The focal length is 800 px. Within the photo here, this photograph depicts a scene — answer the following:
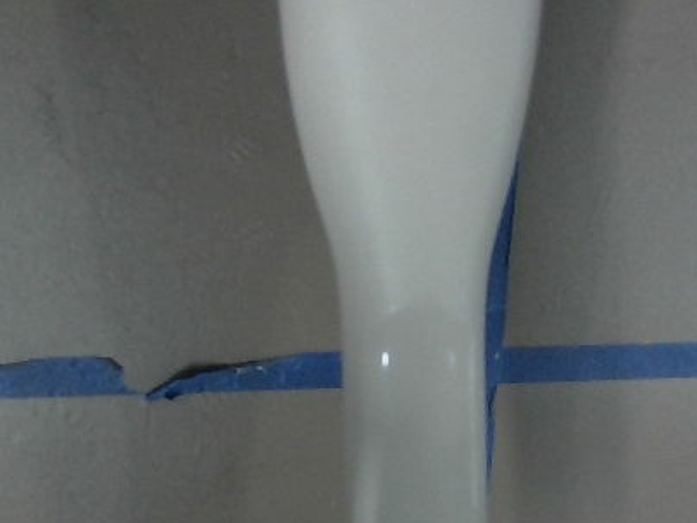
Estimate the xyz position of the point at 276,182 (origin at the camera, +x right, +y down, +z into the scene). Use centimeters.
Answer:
(-1.5, -1.7, 17.4)

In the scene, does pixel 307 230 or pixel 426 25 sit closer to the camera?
pixel 426 25

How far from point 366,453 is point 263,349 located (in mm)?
71

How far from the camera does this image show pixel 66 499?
0.198m

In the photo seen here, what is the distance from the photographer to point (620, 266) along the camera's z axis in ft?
0.610

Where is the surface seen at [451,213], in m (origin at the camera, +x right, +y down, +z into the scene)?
(0.015, -0.007, 0.118)

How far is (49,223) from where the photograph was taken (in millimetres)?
175

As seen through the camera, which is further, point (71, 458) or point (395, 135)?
point (71, 458)

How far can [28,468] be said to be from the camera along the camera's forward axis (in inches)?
7.66

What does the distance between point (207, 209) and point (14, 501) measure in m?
0.088

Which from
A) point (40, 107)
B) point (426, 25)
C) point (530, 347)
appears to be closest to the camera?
point (426, 25)

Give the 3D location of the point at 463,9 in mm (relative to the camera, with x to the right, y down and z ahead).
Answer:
(16, -35, 110)

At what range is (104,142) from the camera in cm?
17.0

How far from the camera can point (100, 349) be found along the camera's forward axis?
0.608 ft

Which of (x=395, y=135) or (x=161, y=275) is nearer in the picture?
(x=395, y=135)

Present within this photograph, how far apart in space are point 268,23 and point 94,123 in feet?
0.134

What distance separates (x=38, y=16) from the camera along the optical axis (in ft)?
0.527

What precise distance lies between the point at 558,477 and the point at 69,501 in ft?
0.405

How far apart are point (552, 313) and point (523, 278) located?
12 millimetres

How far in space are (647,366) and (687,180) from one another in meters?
0.048

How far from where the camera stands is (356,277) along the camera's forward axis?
0.398 ft

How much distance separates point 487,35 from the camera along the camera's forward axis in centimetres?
11.2

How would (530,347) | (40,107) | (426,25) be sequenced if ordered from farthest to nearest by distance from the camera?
(530,347), (40,107), (426,25)
